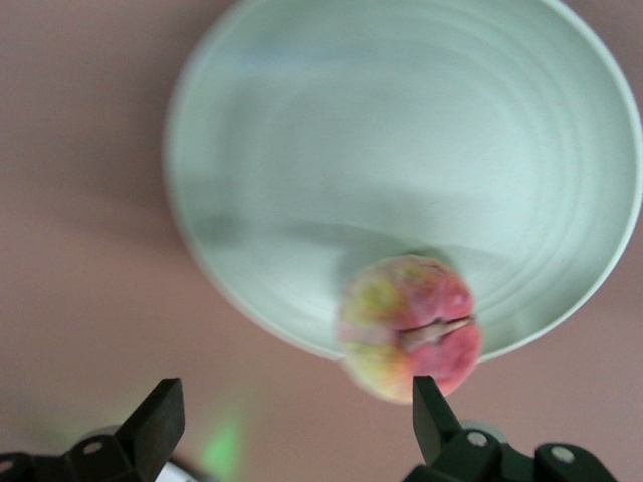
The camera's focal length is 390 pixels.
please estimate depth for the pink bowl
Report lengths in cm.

not visible

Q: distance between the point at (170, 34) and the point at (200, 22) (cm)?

1.8 centimeters

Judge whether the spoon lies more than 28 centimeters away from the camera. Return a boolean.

can't see any spoon

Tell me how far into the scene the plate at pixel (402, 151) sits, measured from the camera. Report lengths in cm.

19.4 centimeters

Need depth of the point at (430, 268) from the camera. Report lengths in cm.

20.3 centimeters

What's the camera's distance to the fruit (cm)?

18.8 centimeters

